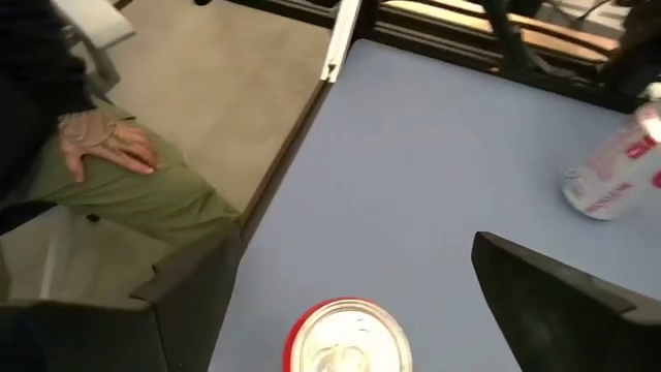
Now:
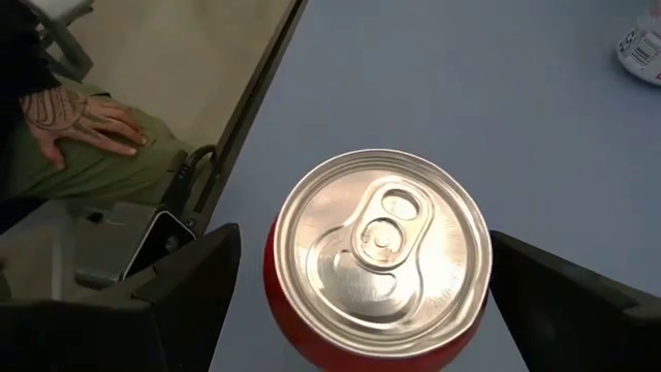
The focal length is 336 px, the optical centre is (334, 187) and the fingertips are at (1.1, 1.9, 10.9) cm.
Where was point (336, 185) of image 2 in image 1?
[331, 323]
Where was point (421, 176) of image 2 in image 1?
[384, 322]
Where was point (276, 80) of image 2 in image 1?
[296, 161]
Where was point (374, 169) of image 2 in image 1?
[355, 312]
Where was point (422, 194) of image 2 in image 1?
[381, 335]
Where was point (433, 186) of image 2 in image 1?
[388, 331]
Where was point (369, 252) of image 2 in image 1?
[345, 367]
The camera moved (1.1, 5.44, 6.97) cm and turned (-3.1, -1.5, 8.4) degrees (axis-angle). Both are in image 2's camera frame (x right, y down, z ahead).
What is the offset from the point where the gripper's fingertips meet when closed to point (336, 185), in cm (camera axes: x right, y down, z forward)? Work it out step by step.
Same point in image 1: (331, 323)
Lens distortion: small
Without the rotation = (331, 323) rotated by (3.1, 1.5, -8.4) degrees = (358, 301)
Disparity in y = 301 - 185 = 116 px
Pixels from centre = 301 - 187 = 114 px
Depth = (focal length × move down - pixels from centre × move ahead) / disparity = (336 × 5.44 - 114 × 6.97) / 116 = (1827.84 - 794.58) / 116 = 1033.26 / 116 = 8.9 cm
Right of the camera = (x - centre x) × depth / focal length = (336 - 334) × 8.9 / 336 = 0.1 cm
Down from the camera = (y - centre y) × depth / focal length = (185 - 187) × 8.9 / 336 = -0.1 cm
Offset = (right, down, depth) - fingertips = (0.1, -0.1, 8.9) - (1.1, 1.9, 10.9) = (-1.0, -2.0, -2.0) cm
Between the fingers? no
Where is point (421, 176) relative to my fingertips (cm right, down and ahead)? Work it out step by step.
Same point in image 1: (384, 322)
Lens distortion: small
Without the rotation = (384, 322) rotated by (3.1, 1.5, -8.4) degrees = (410, 293)
Disparity in y = 293 - 176 = 117 px
Pixels from centre = 293 - 187 = 106 px
Depth = (focal length × move down - pixels from centre × move ahead) / disparity = (336 × 5.44 - 106 × 6.97) / 117 = (1827.84 - 738.82) / 117 = 1089.02 / 117 = 9.3 cm
Right of the camera = (x - centre x) × depth / focal length = (421 - 334) × 9.3 / 336 = 2.4 cm
Down from the camera = (y - centre y) × depth / focal length = (176 - 187) × 9.3 / 336 = -0.3 cm
Offset = (right, down, depth) - fingertips = (2.4, -0.3, 9.3) - (1.1, 1.9, 10.9) = (1.3, -2.2, -1.6) cm
Between the fingers? no
